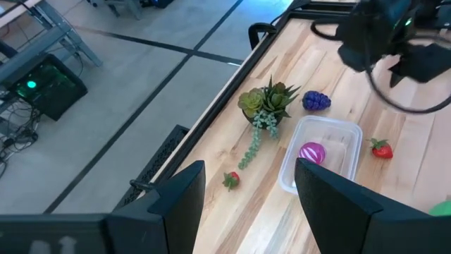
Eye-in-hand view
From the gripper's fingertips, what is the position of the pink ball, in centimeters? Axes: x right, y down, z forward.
[15.2, 2.4, 32.8]
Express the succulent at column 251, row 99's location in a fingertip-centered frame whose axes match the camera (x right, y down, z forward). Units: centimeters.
[4.3, -8.7, 40.8]
